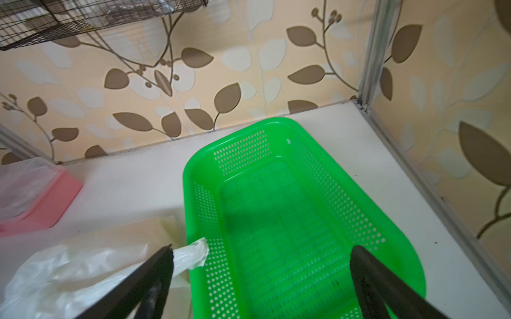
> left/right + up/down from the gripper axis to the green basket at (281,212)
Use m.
right by 0.042m, down by 0.175m
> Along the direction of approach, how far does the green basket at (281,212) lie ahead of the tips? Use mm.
approximately 223mm
